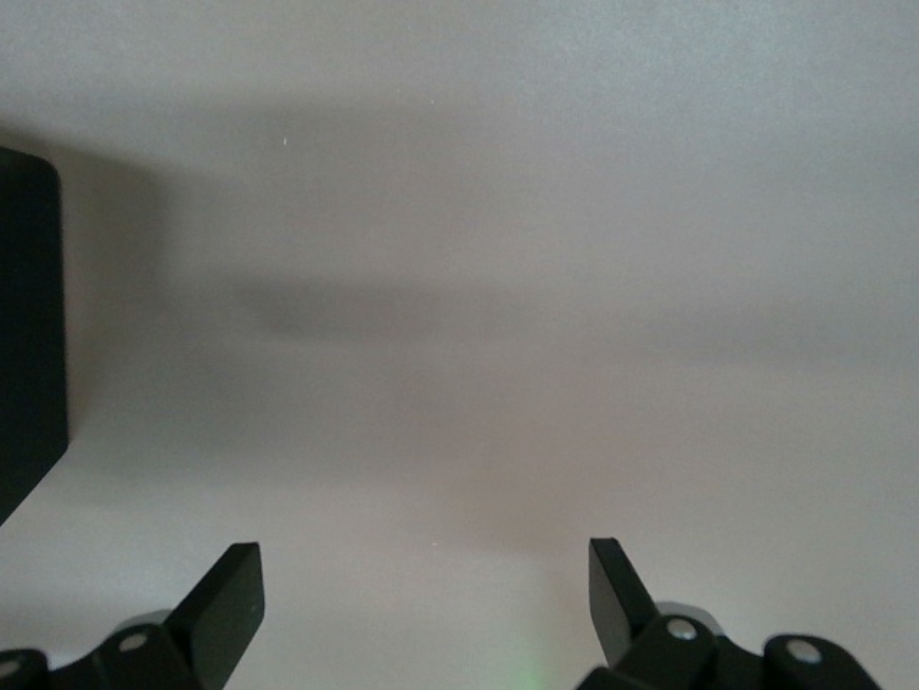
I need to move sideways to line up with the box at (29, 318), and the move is 244 mm left.
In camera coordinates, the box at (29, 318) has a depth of 325 mm.
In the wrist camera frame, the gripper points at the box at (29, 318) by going up.
